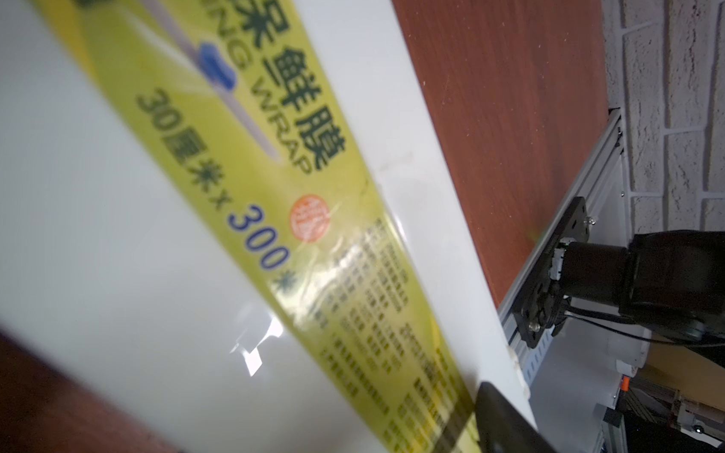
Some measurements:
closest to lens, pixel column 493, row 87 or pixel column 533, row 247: Pixel column 493, row 87
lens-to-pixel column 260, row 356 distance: 7 centimeters
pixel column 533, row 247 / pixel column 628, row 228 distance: 47 centimeters
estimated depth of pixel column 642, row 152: 50 centimeters
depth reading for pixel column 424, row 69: 18 centimeters
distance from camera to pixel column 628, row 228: 58 centimeters
